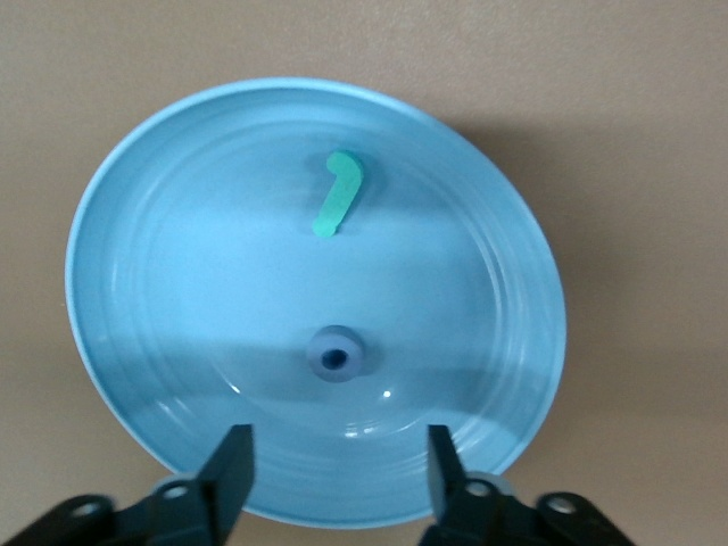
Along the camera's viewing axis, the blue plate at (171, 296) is 190mm out.
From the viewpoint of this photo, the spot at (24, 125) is 177mm away.
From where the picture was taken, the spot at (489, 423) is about 188mm away.
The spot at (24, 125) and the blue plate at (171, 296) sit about 89mm from each other.
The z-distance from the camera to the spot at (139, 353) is 198mm.
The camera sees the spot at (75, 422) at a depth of 235mm.
